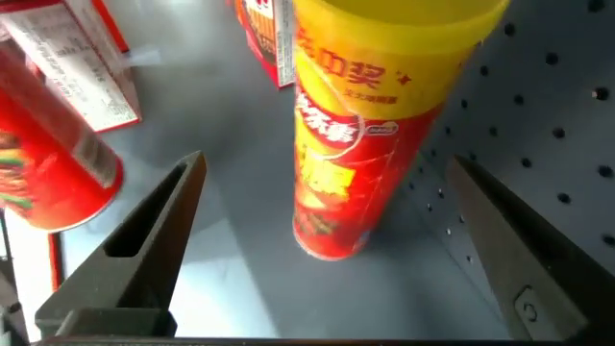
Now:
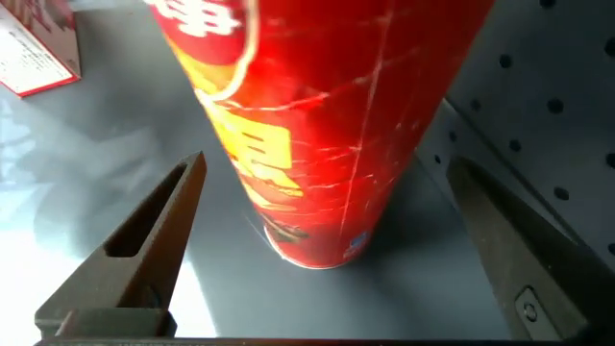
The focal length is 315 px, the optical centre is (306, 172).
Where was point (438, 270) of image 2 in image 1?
[417, 261]
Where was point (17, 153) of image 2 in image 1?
hidden
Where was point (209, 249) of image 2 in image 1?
[252, 249]
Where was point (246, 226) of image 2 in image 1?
[278, 232]
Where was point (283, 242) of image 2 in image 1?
[315, 238]
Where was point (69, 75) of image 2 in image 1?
[135, 118]
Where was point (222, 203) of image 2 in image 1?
[259, 215]
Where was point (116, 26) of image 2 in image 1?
[165, 78]
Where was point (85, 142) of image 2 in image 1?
[149, 169]
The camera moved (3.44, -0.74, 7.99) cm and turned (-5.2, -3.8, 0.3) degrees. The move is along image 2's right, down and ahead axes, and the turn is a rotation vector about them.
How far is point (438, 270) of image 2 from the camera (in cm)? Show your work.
Same point in image 1: (417, 261)
Lens distortion: small
With the camera's turn undone = (417, 261) rotated by (5.2, 3.8, -0.3) degrees = (439, 232)
Parallax in y = 232 − 270 = -38 px
Pixels from centre = 232 − 172 = 60 px
Depth = (focal length × move down − pixels from centre × move ahead) / parallax = (315 × (-0.74) − 60 × 7.99) / (-38) = (-233.1 − 479.4) / (-38) = -712.5 / (-38) = 18.8 cm
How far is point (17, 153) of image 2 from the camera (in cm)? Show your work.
Same point in image 1: hidden, so can't triangulate
Estimated depth ≈ 23.1 cm
